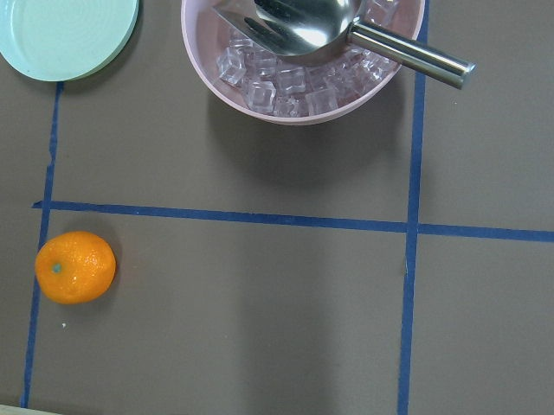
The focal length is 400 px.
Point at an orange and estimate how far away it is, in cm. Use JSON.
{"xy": [75, 261], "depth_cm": 39.2}
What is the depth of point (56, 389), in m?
0.439
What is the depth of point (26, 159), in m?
0.467
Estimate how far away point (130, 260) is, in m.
0.437
